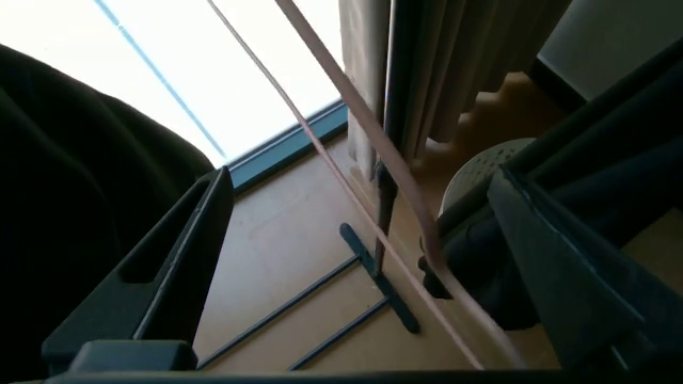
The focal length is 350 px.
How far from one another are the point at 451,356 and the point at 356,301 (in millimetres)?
327

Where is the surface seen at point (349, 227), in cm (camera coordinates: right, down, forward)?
(4.7, 11.4, 121.2)

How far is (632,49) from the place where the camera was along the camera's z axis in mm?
1030

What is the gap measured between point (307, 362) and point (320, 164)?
0.698 m

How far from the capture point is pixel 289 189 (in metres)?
1.323

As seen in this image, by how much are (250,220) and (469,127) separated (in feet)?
3.002

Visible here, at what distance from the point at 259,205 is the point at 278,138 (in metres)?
0.267

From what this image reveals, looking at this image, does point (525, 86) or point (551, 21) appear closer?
point (551, 21)

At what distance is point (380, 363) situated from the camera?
1.041m

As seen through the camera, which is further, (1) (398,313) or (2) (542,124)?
(2) (542,124)

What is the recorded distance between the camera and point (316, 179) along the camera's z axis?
4.367 feet

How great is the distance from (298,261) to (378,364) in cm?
41.3

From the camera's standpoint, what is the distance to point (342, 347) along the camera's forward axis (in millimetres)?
1075

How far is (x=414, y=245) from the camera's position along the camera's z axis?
1.183 meters

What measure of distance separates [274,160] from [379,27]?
2.358 ft

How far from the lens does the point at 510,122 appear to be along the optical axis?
4.415ft

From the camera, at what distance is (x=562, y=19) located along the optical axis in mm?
1160

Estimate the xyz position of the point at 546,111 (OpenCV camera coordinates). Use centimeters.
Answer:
(83.5, -33.2, 135.1)

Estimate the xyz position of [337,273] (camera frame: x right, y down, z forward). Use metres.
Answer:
(0.006, 0.265, 1.170)

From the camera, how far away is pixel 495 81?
1.221 metres

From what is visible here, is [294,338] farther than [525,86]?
No
